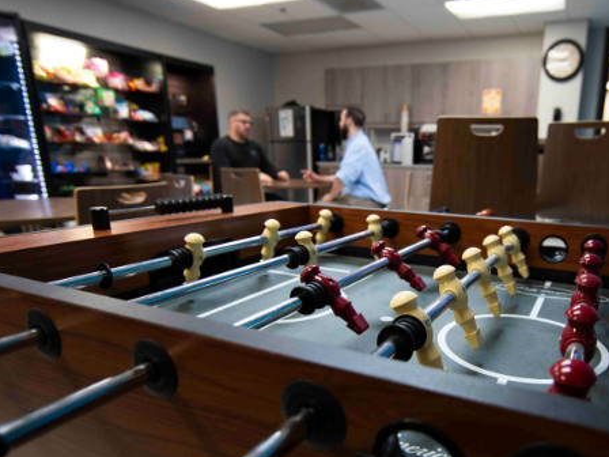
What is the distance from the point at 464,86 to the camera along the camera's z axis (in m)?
4.86

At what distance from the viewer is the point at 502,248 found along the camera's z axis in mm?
717

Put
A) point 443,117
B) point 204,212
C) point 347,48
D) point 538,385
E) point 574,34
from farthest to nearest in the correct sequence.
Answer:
1. point 347,48
2. point 574,34
3. point 443,117
4. point 204,212
5. point 538,385

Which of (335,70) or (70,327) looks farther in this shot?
(335,70)

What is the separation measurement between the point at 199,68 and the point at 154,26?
0.59m

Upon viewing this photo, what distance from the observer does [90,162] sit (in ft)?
15.6

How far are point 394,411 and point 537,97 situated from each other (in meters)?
5.28

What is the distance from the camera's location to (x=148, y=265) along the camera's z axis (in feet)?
2.58

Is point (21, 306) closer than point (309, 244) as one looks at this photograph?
Yes

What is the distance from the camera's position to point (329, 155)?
5.72m

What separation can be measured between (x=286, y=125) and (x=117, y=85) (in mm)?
1843

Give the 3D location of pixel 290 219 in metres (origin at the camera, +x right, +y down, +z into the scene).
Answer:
(-0.02, -0.02, 1.13)

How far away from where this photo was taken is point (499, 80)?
4636 millimetres

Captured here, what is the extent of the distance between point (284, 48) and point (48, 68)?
300 centimetres

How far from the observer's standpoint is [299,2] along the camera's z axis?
4.17m

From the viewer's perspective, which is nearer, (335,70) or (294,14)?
(294,14)

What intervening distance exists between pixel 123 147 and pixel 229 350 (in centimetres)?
507

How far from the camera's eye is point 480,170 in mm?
1765

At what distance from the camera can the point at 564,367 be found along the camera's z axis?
0.94ft

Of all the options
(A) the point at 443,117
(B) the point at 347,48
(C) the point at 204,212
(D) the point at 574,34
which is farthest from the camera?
(B) the point at 347,48

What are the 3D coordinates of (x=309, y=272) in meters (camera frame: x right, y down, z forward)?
(0.02, 0.06, 0.58)

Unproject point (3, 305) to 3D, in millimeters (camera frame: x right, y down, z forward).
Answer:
(-309, 83, 532)

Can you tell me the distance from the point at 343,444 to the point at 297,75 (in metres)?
6.61
